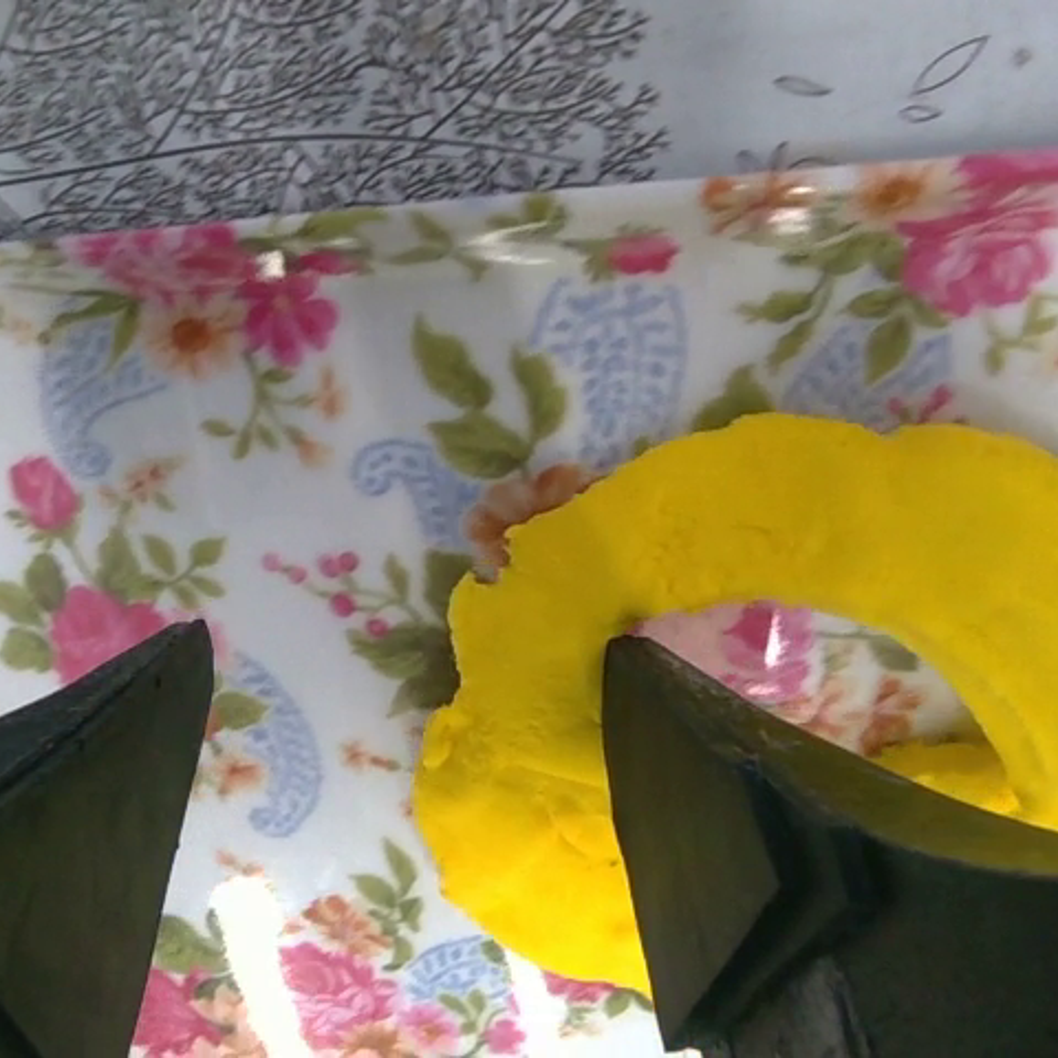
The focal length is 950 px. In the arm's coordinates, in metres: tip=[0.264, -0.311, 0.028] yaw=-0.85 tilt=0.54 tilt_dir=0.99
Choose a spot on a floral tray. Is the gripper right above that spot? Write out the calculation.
Floral tray: at (133, 419)
Going straight down, the gripper lands at: (408, 626)
Gap right in the picture: about -0.047 m
Gap up in the picture: about 0.033 m
Picture right, in the arm's axes = (cos(yaw), sin(yaw)) = (cos(-0.85), sin(-0.85)) = (0.660, -0.751)
Picture up, in the arm's axes = (-sin(yaw), cos(yaw)) = (0.751, 0.660)
Move = gap right * picture right + gap up * picture up = -0.047 * (0.660, -0.751) + 0.033 * (0.751, 0.660) = (-0.006, 0.057) m
Target = tip + move = (0.264, -0.311) + (-0.006, 0.057) = (0.258, -0.254) m
Distance to move = sqrt((-0.006)^2 + 0.057^2) = 0.057 m
Lined up (within 0.02 m)? 0.057 >= 0.02, so no
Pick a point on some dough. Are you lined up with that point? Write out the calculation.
Dough: at (882, 585)
Going straight down, the gripper lands at: (408, 626)
Gap right in the picture: about 0.069 m
Gap up in the picture: about 0.018 m
Picture right, in the arm's axes = (cos(yaw), sin(yaw)) = (cos(-0.85), sin(-0.85)) = (0.660, -0.751)
Picture up, in the arm's axes = (-sin(yaw), cos(yaw)) = (0.751, 0.660)
Move = gap right * picture right + gap up * picture up = 0.069 * (0.660, -0.751) + 0.018 * (0.751, 0.660) = (0.059, -0.040) m
Target = tip + move = (0.264, -0.311) + (0.059, -0.040) = (0.323, -0.351) m
Distance to move = sqrt(0.059^2 + (-0.040)^2) = 0.071 m
Lined up (within 0.02 m)? 0.071 >= 0.02, so no
